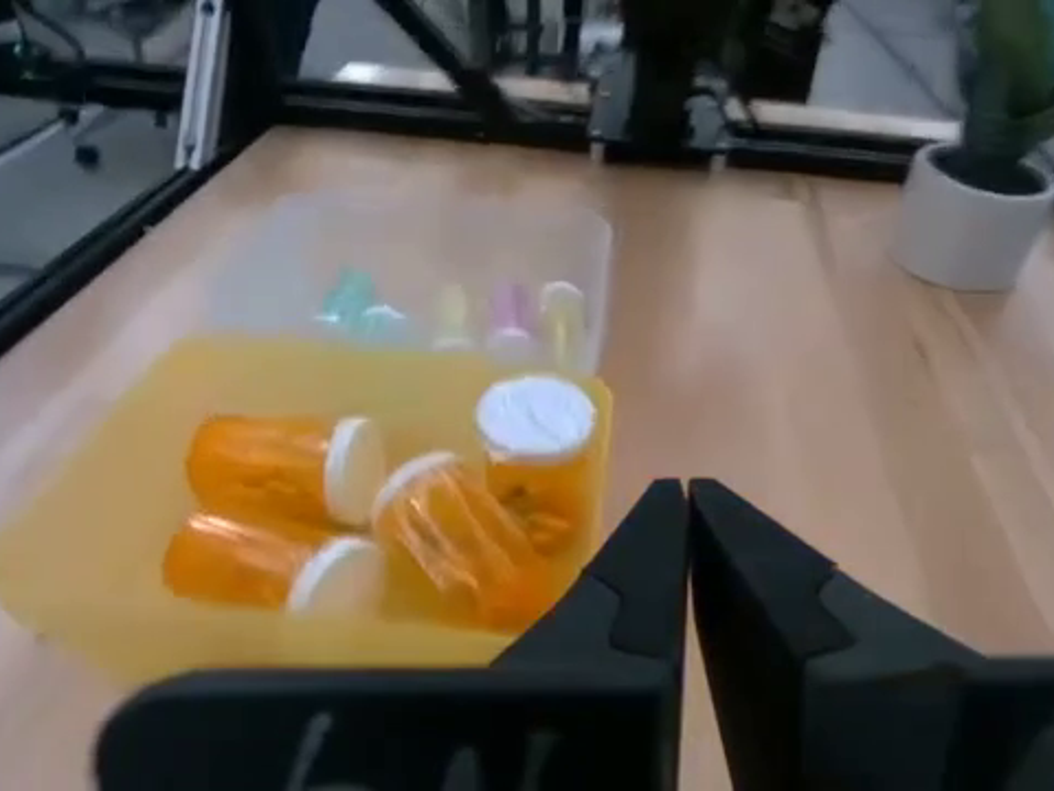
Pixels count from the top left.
[request] The white cap at (339, 583): which way does the orange medicine bottle at (534, 414) have to move to get there, right or left?
[reply] left
[request] In the image, to move the orange medicine bottle at (534, 414) to the white cap at (339, 583), is the direction down or up?
[reply] down
[request] Is the orange medicine bottle at (534, 414) more than 8.9 centimetres wide?
[reply] no
